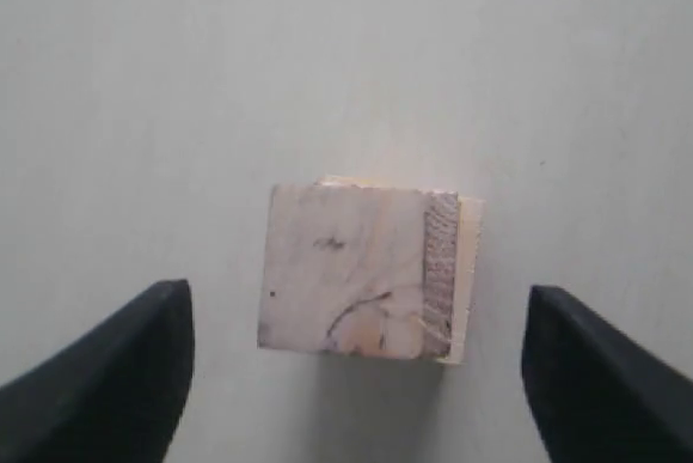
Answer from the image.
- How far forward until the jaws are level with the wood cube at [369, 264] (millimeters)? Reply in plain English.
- Depth-wise, along the approach, the wood cube at [369, 264] lies in front of the fingers by 18 mm.
